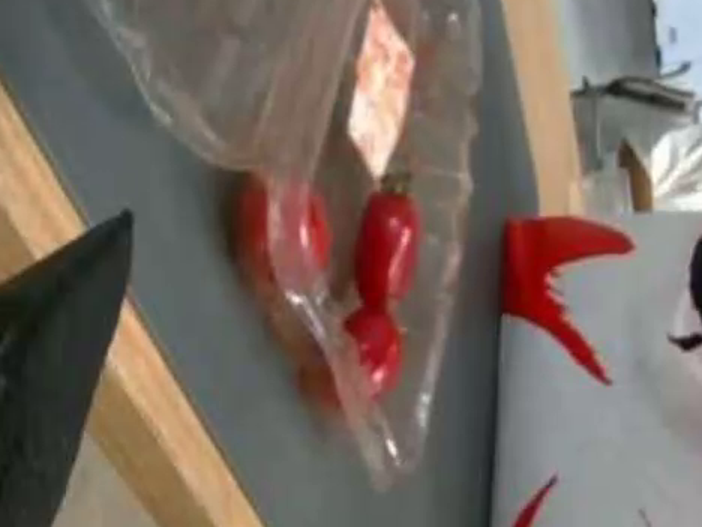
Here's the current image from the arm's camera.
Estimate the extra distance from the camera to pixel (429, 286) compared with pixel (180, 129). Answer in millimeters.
89 mm
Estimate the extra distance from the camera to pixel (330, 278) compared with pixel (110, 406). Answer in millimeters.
63 mm
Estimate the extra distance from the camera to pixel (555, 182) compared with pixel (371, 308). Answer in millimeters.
485 mm
